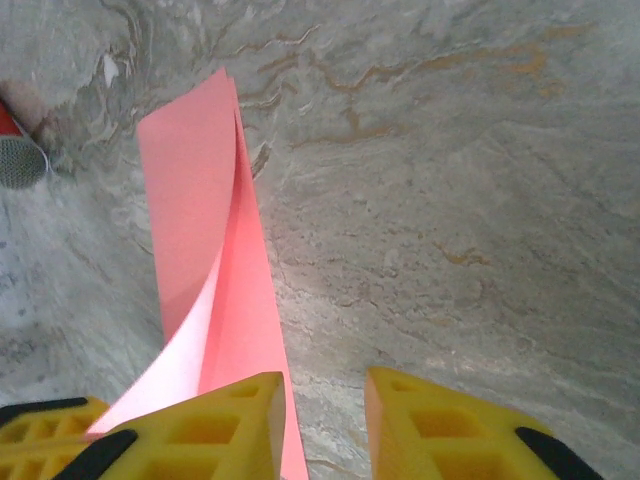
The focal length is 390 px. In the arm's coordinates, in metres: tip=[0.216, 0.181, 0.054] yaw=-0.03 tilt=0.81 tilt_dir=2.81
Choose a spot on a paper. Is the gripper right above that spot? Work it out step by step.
Paper: at (221, 320)
Where the gripper would land: (418, 331)
Gap right in the picture ≈ -0.105 m
Gap up in the picture ≈ -0.026 m (measured parallel to the ground, though from here the point appears above the landing spot)
Picture right, in the arm's axes = (cos(yaw), sin(yaw)) = (cos(-0.03), sin(-0.03)) = (1.000, -0.030)
Picture up, in the arm's axes = (-sin(yaw), cos(yaw)) = (0.030, 1.000)
Move = gap right × picture right + gap up × picture up = -0.105 × (1.000, -0.030) + (-0.026) × (0.030, 1.000) = (-0.106, -0.023) m
New position = tip + move = (0.216, 0.181) + (-0.106, -0.023) = (0.110, 0.158) m
Distance to move = √((-0.106)² + (-0.023)²) = 0.108 m
Lined up (within 0.02 m)? 0.108 ≥ 0.02, so no
